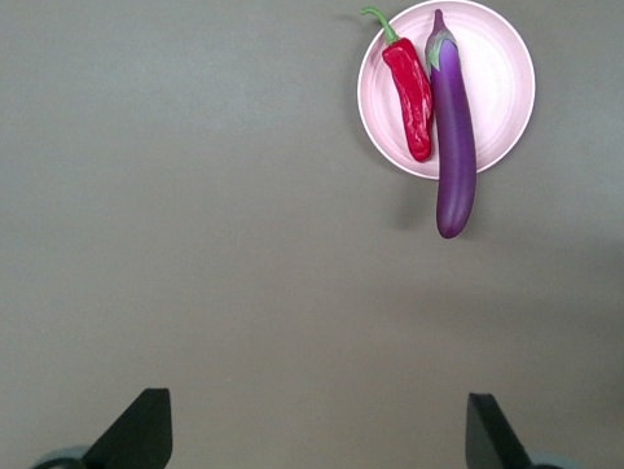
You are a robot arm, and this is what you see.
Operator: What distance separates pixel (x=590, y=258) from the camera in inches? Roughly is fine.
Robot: 23 inches.
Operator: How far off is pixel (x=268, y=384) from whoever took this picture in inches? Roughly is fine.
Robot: 26 inches.
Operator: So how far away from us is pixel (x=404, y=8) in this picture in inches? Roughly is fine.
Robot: 22 inches.
